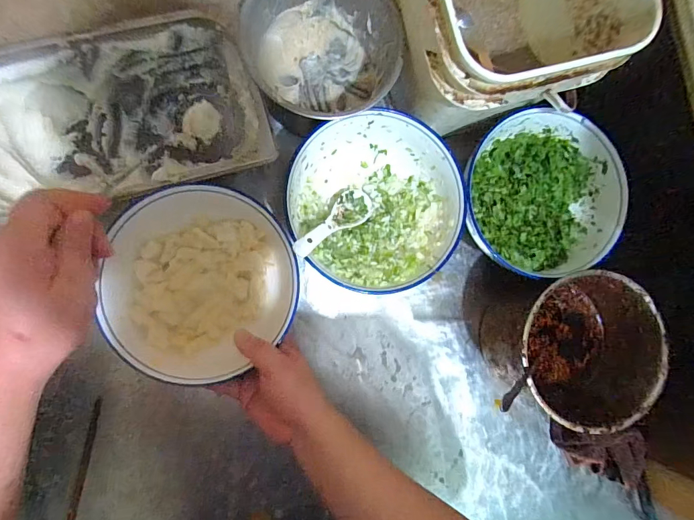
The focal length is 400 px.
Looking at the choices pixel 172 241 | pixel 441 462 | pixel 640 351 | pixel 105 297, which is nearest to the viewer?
pixel 105 297

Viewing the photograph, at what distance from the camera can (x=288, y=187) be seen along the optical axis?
1.393 feet

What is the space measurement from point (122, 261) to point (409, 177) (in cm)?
34.5

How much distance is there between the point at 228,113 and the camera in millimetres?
496

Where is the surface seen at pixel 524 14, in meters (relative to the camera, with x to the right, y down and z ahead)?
(0.221, -0.307, 0.506)

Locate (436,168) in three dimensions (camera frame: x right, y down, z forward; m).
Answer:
(0.105, -0.108, 0.472)

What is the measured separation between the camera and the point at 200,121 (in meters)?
0.42

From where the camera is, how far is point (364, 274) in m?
0.44

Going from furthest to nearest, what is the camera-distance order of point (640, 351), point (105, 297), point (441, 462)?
point (441, 462), point (640, 351), point (105, 297)

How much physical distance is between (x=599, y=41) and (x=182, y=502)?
0.72 metres

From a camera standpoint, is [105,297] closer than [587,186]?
Yes

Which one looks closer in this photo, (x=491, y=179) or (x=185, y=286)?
(x=185, y=286)

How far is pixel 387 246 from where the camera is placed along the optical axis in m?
0.48

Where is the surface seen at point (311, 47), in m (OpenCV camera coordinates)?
(-0.047, -0.279, 0.520)

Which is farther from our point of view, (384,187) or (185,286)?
(384,187)

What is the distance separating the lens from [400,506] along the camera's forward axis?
0.36m

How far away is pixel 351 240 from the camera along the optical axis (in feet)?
1.58

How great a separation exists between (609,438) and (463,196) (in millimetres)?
376

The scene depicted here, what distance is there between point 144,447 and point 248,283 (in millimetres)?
244

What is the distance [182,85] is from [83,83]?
10.8 cm

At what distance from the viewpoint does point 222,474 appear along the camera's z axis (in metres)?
0.49

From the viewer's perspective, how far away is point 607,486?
0.56 metres

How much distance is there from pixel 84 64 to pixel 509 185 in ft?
1.67
